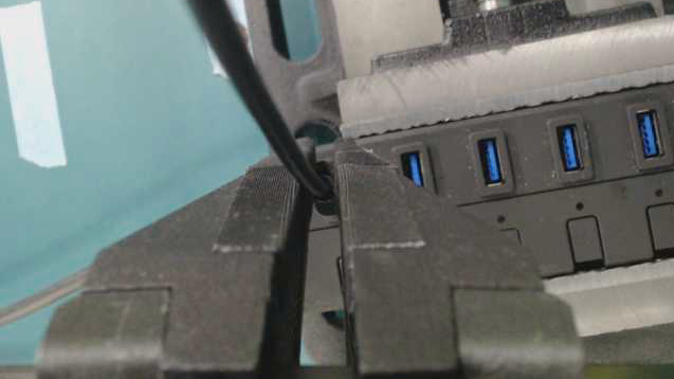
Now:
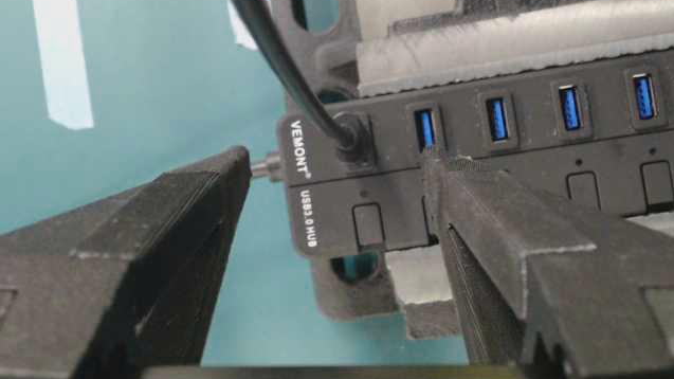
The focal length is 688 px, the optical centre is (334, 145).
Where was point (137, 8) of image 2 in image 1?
[108, 39]
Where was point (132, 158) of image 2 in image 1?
[108, 197]
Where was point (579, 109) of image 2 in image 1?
[578, 149]
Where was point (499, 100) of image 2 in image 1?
[492, 140]
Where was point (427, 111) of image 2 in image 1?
[415, 153]
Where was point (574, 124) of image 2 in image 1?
[573, 165]
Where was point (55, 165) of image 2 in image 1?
[27, 206]
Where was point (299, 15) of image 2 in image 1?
[280, 43]
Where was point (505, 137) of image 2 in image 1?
[499, 179]
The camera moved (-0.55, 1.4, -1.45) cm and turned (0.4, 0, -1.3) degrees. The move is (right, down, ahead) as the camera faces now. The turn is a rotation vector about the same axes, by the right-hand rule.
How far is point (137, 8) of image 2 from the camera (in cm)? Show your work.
In image 1: (108, 39)
Lens distortion: small
With the camera's turn undone = (108, 39) rotated by (-0.4, 0, 1.3) degrees = (111, 39)
Parallax in y = 39 - 8 = 31 px
Pixels from centre = 39 - 145 = -106 px
Depth = (focal length * move down - pixels from centre * move ahead) / parallax = (688 * 1.4 - (-106) * (-1.45)) / 31 = (963.2 - 153.7) / 31 = 809.5 / 31 = 26.1 cm
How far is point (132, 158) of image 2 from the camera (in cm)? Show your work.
In image 1: (108, 197)
Lens distortion: small
With the camera's turn undone = (108, 197) rotated by (-0.4, 0, 1.3) degrees = (107, 197)
Parallax in y = 197 - 158 = 39 px
Pixels from centre = 197 - 145 = 52 px
Depth = (focal length * move down - pixels from centre * move ahead) / parallax = (688 * 1.4 - 52 * (-1.45)) / 39 = (963.2 - (-75.4)) / 39 = 1038.6 / 39 = 26.6 cm
